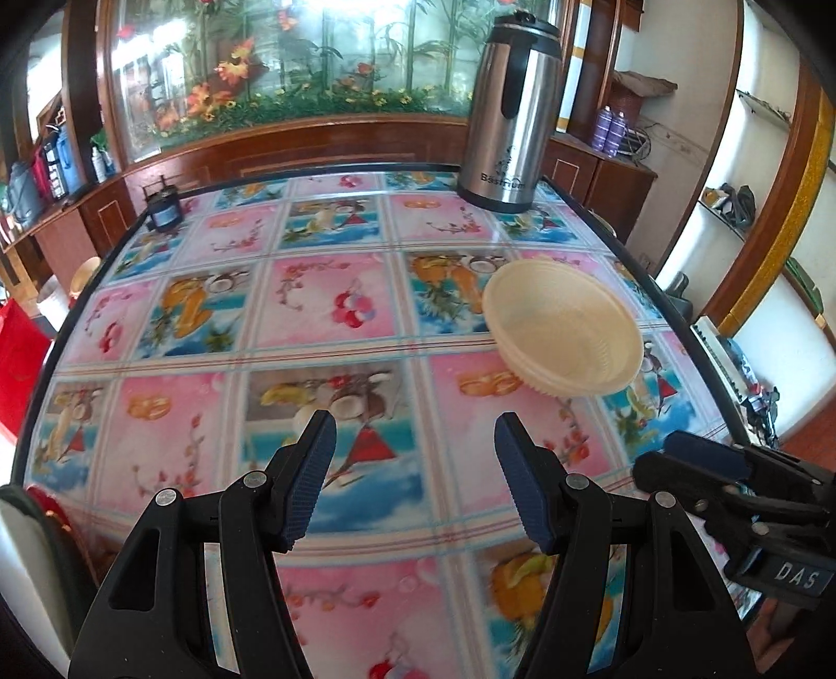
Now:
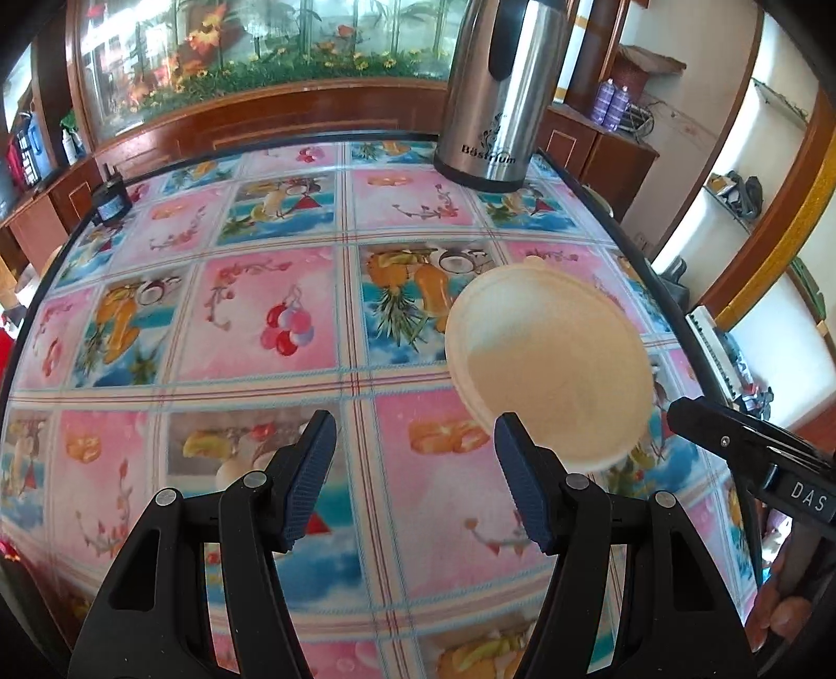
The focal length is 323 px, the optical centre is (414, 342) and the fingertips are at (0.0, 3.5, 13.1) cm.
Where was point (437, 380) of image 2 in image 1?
[476, 345]
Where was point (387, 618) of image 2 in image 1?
[446, 532]
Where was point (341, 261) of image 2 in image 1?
[391, 263]
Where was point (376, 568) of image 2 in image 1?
[436, 487]
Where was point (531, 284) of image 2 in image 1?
[542, 278]
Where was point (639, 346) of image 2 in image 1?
[634, 325]
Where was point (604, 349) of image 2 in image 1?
[603, 323]
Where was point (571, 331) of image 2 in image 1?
[576, 312]
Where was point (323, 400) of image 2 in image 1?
[387, 358]
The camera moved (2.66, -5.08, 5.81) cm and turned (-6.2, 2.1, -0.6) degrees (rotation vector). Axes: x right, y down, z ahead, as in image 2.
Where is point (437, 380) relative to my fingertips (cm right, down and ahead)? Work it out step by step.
Same point in image 1: (476, 345)
Lens distortion: small
With the camera's turn undone = (476, 345) rotated by (6.2, -2.1, 0.6) degrees = (464, 311)
Parallax in y = 311 - 380 = -69 px
Pixels from centre = 311 - 342 = -31 px
Depth = (focal length * move down - pixels from centre * move ahead) / parallax = (323 * (-5.08) - (-31) * 5.81) / (-69) = (-1640.84 - (-180.11)) / (-69) = -1460.73 / (-69) = 21.2 cm
Right of the camera = (x - centre x) * depth / focal length = (437 - 414) * 21.2 / 323 = 1.5 cm
Down from the camera = (y - centre y) * depth / focal length = (380 - 342) * 21.2 / 323 = 2.5 cm
Offset = (right, down, depth) - fingertips = (1.5, 2.5, 21.2) - (0.0, 3.5, 13.1) = (1.5, -1.0, 8.1) cm
Would the fingertips close on that exact spot? no
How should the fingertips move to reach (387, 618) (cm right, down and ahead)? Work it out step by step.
Same point in image 1: (446, 532)
Lens distortion: too large to triangulate
Depth ~ 12.5 cm
Right of the camera ~ -1.4 cm
Down from the camera ~ 14.7 cm
Offset = (right, down, depth) - fingertips = (-1.4, 14.7, 12.5) - (0.0, 3.5, 13.1) = (-1.4, 11.2, -0.6) cm
Would the fingertips close on that exact spot? no
